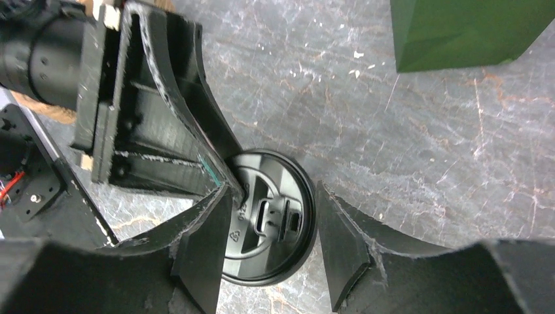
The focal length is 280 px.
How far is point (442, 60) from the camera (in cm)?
28.2
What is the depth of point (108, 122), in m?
0.150
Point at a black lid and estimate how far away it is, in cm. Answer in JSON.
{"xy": [272, 228], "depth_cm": 17.2}
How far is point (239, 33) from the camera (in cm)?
37.9
